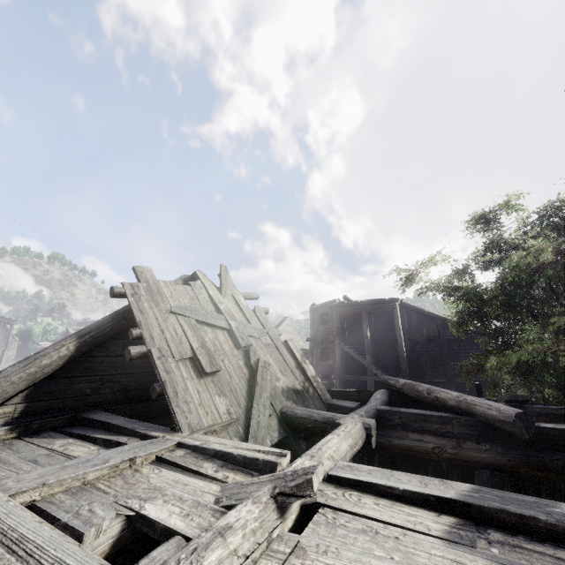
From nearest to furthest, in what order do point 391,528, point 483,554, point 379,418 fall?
1. point 483,554
2. point 391,528
3. point 379,418

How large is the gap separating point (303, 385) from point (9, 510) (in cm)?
542

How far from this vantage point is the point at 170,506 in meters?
2.47

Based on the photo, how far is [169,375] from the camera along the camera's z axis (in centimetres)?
474

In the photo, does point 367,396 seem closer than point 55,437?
No

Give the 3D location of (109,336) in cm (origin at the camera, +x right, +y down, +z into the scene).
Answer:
(-340, 107, 554)

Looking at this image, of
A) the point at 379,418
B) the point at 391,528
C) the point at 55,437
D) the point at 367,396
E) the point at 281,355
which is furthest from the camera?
the point at 367,396

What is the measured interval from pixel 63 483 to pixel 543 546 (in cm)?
396

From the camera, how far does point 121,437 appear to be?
414 cm

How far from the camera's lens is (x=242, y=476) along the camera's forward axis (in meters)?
3.09

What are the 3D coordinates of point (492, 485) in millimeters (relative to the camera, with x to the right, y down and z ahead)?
(3856, 3742, 5195)

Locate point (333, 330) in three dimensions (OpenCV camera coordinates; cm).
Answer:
(404, 383, 2248)

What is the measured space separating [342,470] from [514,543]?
134 centimetres

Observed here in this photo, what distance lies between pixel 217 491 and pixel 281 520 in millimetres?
921

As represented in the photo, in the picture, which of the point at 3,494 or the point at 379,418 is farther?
the point at 379,418

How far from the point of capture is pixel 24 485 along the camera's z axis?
245cm

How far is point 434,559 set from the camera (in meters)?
1.84

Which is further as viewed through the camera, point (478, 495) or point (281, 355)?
point (281, 355)

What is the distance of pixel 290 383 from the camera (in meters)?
6.55

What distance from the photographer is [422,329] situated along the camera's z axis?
21234mm

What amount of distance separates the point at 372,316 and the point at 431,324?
13.9 ft

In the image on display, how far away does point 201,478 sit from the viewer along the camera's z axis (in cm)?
311

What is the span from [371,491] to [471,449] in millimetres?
4172
